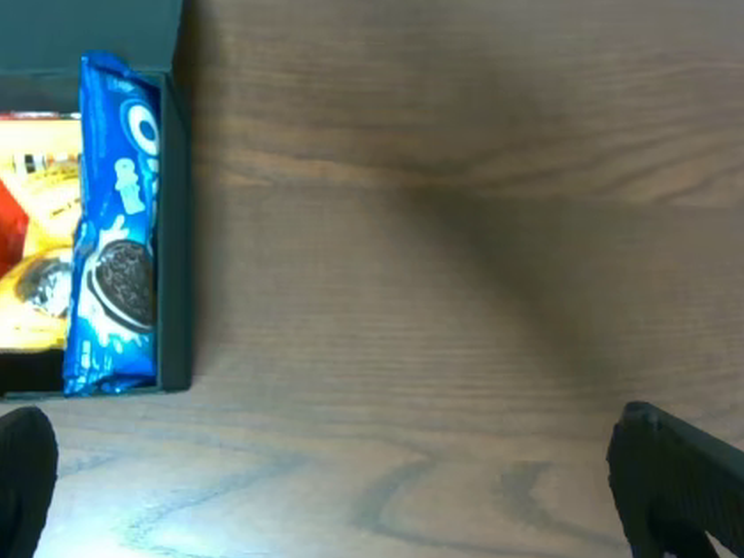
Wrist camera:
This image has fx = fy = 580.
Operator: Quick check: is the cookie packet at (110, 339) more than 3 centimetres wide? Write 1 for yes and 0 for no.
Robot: 1
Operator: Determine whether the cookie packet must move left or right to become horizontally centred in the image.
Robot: right
